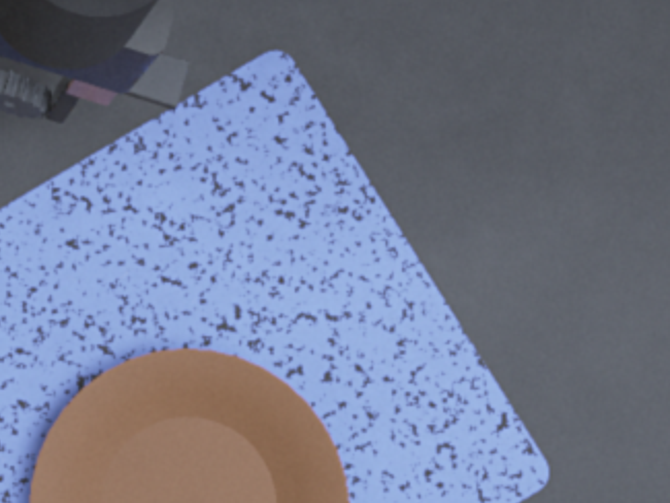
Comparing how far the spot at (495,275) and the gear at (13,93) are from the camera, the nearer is the gear at (13,93).
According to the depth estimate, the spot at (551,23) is 0.81 m from the camera.
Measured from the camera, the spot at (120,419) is 0.75 m away.
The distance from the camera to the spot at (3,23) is 0.50 m.
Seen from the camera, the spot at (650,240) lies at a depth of 0.80 m.
